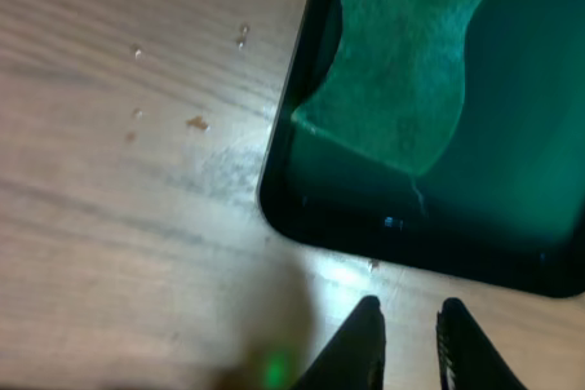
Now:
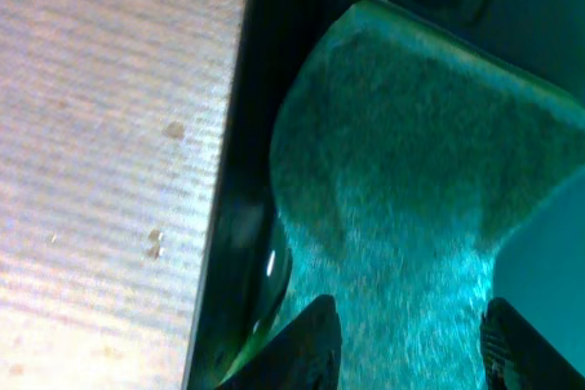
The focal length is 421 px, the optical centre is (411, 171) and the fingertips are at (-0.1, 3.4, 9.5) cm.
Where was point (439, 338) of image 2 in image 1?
[433, 77]
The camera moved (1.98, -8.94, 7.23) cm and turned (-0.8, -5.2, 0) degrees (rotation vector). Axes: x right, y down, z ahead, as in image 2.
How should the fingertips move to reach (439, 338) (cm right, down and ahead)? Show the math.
In image 1: (433, 77)
Lens distortion: small
Corrected for the turn = (433, 77) rotated by (0.8, 5.2, 0) degrees = (472, 70)
Shift in y = 70 − 338 = -268 px
Pixels from centre = 70 − 171 = -101 px
Depth = (focal length × move down − pixels from centre × move ahead) / shift = (421 × (-8.94) − (-101) × 7.23) / (-268) = (-3763.74 − (-730.23)) / (-268) = -3033.51 / (-268) = 11.3 cm
Right of the camera = (x − centre x) × depth / focal length = (439 − 411) × 11.3 / 421 = 0.8 cm
Down from the camera = (y − centre y) × depth / focal length = (338 − 171) × 11.3 / 421 = 4.5 cm
From the fingertips = (right, down, depth) − fingertips = (0.8, 4.5, 11.3) − (-0.1, 3.4, 9.5) = (0.9, 1.1, 1.8) cm
Is that point where the fingertips would close? no
